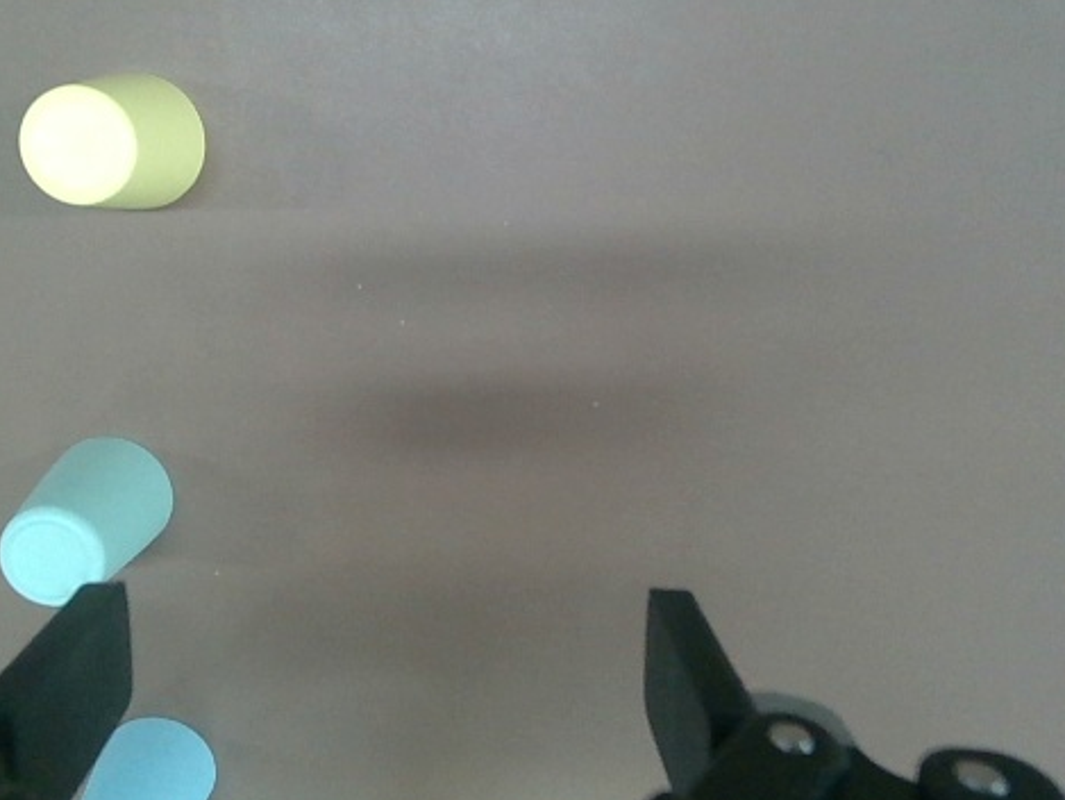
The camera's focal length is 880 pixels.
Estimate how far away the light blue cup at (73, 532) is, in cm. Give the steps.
True size ≈ 10.1 cm
Edges: (17, 589), (151, 454)
Size in pixels = √((151 - 17)² + (589 - 454)²) = 190 px
Distance = focal length × true size / size in pixels = 880 × 10.1 / 190 = 46.8 cm
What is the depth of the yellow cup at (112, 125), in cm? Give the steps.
True size ≈ 6.4 cm
Edges: (112, 76), (112, 207)
Size in pixels = 207 - 76 = 131 px
Distance = focal length × true size / size in pixels = 880 × 6.4 / 131 = 43.0 cm
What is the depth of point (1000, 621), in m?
0.54
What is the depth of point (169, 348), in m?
0.52
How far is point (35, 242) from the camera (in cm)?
50.8
